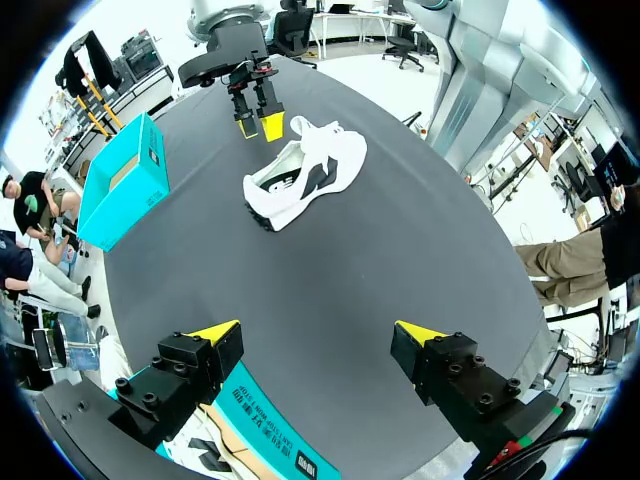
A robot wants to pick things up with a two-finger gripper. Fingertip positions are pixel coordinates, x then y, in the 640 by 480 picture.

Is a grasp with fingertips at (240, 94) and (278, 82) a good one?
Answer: No

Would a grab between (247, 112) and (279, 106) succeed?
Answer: No

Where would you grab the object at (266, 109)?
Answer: [[249, 101], [281, 92]]

